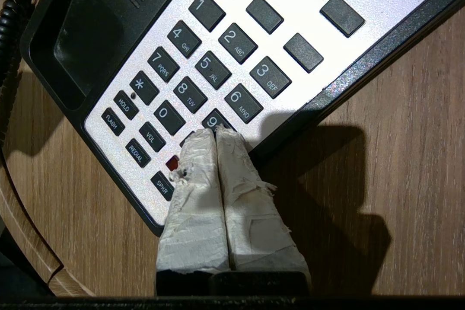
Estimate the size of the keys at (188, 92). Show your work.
Real size ≈ 1.4 cm
Opposite edges: (179, 83), (200, 106)
Size in pixels = sqrt((200 - 179)^2 + (106 - 83)^2) = 31 px
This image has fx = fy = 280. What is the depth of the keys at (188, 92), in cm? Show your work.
Depth = focal length * real size / size in pixels = 280 * 1.4 / 31 = 12.6 cm
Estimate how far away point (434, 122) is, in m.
0.129
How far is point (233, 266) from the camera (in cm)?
6.9
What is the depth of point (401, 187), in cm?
13.5
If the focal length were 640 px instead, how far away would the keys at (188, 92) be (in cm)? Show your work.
Depth = focal length * real size / size in pixels = 640 * 1.4 / 31 = 28.9 cm
